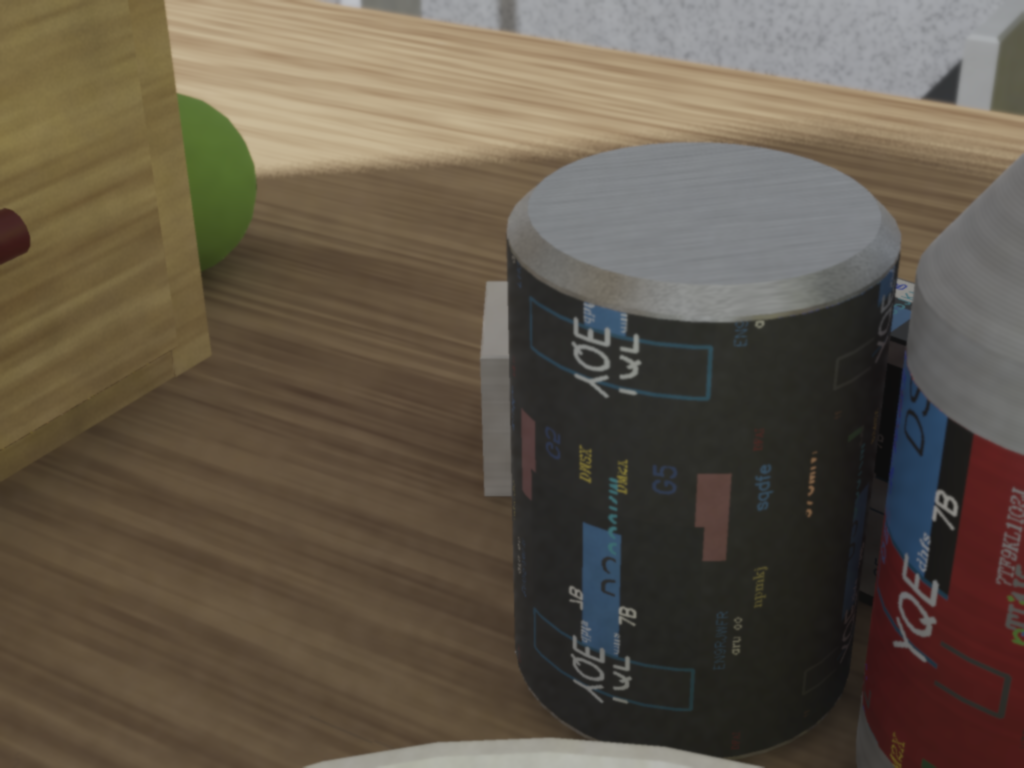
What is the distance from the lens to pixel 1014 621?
0.26 m

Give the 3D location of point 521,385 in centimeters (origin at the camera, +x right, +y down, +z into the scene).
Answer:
(0.2, 0.0, 29.3)

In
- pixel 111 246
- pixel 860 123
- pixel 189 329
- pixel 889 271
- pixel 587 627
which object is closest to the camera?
pixel 889 271

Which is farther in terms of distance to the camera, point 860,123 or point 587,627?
point 860,123

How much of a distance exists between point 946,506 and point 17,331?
23.8 centimetres

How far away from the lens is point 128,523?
0.39 meters

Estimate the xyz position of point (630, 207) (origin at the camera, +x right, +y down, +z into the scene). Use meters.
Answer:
(0.022, -0.033, 0.289)

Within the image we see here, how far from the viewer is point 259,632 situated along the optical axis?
0.35 meters

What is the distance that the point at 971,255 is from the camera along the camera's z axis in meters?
0.25

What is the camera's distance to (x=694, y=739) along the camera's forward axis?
307 millimetres

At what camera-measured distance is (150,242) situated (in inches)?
16.45

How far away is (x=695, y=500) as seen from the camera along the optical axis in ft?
0.91

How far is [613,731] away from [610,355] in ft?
0.28

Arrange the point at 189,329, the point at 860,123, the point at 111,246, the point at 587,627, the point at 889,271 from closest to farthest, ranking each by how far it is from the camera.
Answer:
the point at 889,271 < the point at 587,627 < the point at 111,246 < the point at 189,329 < the point at 860,123

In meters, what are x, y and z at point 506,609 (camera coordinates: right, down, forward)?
(-0.001, 0.053, 0.360)

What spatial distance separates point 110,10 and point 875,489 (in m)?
0.22

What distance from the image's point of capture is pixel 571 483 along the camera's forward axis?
288mm

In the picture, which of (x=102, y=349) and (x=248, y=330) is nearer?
(x=102, y=349)

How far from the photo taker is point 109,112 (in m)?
0.39

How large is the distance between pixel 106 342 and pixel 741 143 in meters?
0.30

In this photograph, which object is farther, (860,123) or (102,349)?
(860,123)

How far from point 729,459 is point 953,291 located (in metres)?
0.05

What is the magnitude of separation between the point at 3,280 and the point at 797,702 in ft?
0.70
